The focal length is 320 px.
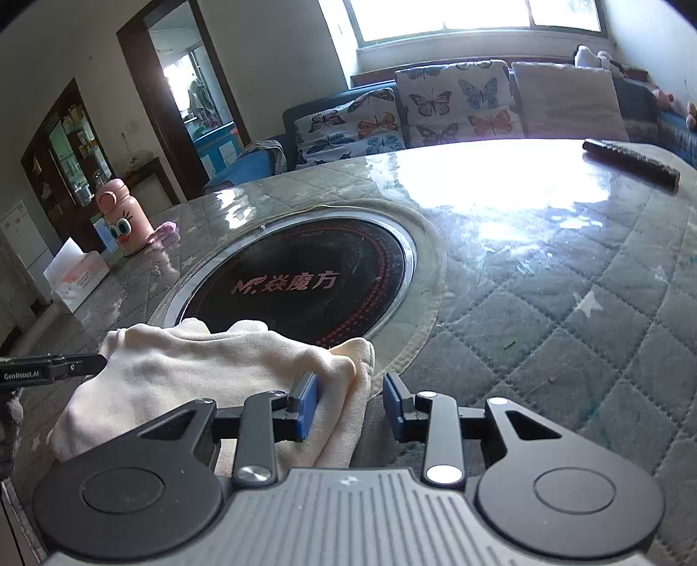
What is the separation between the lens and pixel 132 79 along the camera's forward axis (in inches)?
68.80

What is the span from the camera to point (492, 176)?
0.349 metres

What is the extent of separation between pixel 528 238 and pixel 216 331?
0.930 ft

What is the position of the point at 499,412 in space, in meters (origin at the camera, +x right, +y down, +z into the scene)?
(0.041, 0.030, 0.078)

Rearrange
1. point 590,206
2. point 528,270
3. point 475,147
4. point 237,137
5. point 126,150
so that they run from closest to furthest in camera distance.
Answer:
point 528,270
point 590,206
point 475,147
point 126,150
point 237,137

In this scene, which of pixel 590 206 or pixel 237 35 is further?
pixel 237 35

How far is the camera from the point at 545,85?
1.135 metres

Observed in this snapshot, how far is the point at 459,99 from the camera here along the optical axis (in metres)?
1.329

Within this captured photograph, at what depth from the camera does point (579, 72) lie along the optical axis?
1014 mm

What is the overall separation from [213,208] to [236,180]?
967 mm

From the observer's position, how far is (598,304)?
0.560 feet

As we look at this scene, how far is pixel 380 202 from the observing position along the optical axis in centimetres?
36.6

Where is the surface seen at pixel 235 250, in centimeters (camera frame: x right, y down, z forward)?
(-14.2, -6.5, 38.5)

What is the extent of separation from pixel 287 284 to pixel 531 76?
5.666ft

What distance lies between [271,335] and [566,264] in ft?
0.735

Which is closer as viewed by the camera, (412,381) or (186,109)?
(412,381)

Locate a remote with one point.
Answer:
(632, 163)

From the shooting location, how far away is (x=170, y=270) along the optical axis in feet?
1.320
